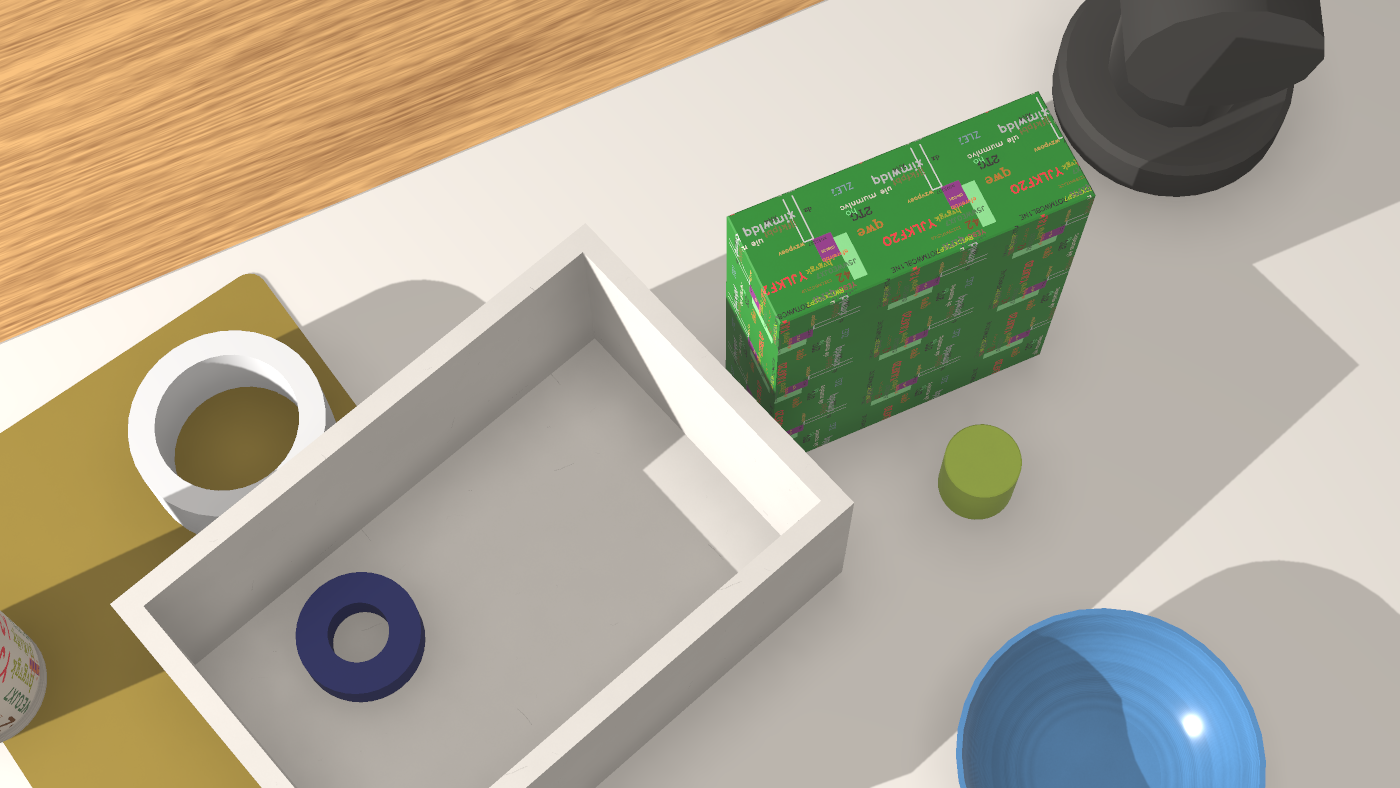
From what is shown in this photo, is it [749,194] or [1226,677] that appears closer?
[1226,677]

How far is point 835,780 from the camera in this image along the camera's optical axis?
3.936 feet

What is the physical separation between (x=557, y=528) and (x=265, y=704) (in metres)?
0.178

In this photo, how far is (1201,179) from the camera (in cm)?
129.1

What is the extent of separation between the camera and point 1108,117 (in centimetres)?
129.3

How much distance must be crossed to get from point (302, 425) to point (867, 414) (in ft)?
0.984

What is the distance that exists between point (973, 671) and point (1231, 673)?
13.3cm

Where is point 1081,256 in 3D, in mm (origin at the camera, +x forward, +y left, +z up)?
(1302, -214, 77)

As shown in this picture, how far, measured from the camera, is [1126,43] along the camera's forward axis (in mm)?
1186

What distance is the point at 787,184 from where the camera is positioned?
1.319 metres

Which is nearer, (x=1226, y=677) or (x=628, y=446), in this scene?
(x=1226, y=677)

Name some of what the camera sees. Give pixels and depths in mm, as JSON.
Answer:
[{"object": "cylinder", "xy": [979, 471], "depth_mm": 1216}, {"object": "box", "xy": [904, 272], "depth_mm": 1076}]

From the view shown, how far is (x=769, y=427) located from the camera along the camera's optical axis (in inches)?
44.85

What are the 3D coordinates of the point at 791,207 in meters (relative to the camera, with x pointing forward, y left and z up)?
(1.088, -0.043, 0.087)

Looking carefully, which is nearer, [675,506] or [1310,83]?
[675,506]

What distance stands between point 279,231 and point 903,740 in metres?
0.450

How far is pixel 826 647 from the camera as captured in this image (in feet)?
4.017

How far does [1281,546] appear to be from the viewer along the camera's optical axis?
4.074ft
